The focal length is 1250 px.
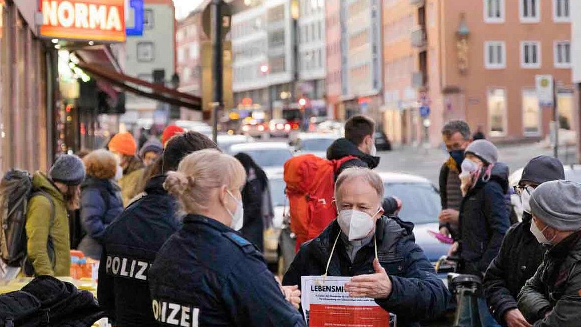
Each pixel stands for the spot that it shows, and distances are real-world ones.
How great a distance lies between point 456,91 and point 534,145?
8.44m

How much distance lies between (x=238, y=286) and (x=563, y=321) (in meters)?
2.05

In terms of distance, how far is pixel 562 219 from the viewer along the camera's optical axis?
5.50 m

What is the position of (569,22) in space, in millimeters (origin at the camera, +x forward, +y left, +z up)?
(78609, -17527, 8834)

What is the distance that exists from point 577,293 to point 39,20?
12375 mm

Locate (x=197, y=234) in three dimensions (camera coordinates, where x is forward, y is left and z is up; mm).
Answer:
(4112, 305, -234)

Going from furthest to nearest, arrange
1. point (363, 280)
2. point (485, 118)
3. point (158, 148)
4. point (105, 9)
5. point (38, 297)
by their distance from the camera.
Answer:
1. point (485, 118)
2. point (105, 9)
3. point (158, 148)
4. point (38, 297)
5. point (363, 280)

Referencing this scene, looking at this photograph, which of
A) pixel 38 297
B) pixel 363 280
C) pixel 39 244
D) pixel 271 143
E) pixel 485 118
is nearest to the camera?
pixel 363 280

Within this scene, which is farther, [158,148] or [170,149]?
[158,148]

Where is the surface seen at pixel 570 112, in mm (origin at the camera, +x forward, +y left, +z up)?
(74870, -16719, 3032)

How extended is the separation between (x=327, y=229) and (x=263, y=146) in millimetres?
21829

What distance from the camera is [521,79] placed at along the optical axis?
79472mm

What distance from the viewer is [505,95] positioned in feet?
260

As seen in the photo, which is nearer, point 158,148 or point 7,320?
point 7,320

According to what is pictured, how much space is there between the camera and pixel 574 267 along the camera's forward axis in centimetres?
547

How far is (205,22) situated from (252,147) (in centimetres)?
1341

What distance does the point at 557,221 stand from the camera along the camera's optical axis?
217 inches

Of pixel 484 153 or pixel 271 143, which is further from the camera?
pixel 271 143

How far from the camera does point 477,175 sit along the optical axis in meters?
9.40

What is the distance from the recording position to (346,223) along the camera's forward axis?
17.8ft

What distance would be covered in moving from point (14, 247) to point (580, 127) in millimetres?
41934

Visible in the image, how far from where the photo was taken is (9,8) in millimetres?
13309

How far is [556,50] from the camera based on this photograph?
79359 millimetres
